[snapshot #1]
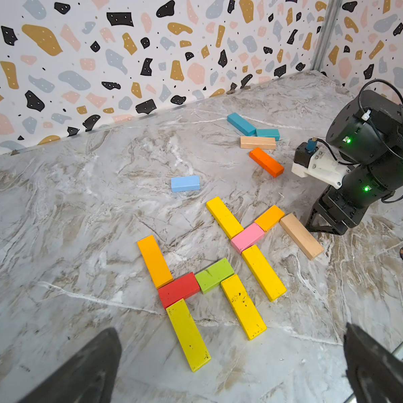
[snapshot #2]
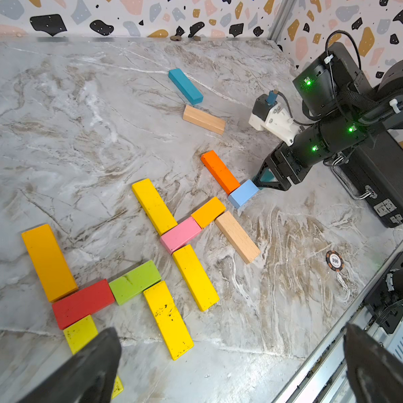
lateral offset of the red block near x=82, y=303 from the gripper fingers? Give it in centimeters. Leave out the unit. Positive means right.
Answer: -18
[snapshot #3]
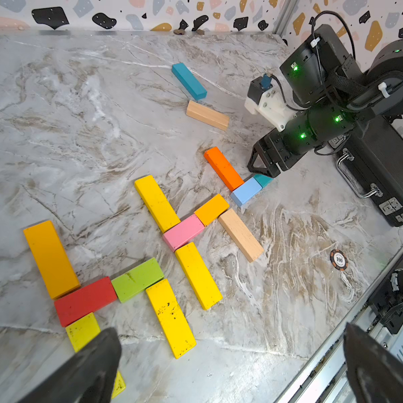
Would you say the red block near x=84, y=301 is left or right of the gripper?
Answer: left
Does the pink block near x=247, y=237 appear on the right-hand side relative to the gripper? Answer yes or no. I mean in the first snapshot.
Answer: Yes.
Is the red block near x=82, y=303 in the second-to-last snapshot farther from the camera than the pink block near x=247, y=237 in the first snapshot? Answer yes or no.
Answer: No.
